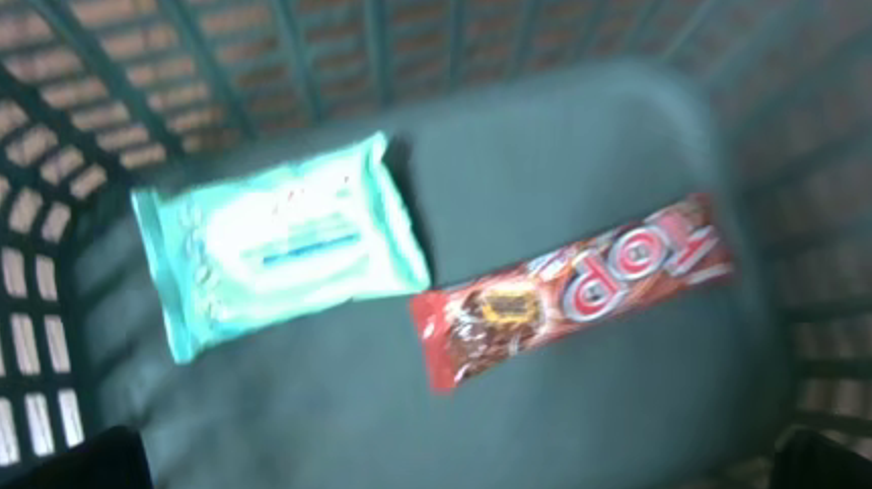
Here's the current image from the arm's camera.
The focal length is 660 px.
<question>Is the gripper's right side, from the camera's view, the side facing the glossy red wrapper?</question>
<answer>yes</answer>
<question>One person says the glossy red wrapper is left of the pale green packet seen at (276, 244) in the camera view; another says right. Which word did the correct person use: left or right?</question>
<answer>right</answer>
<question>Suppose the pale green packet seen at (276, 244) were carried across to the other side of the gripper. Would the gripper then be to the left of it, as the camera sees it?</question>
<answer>yes</answer>
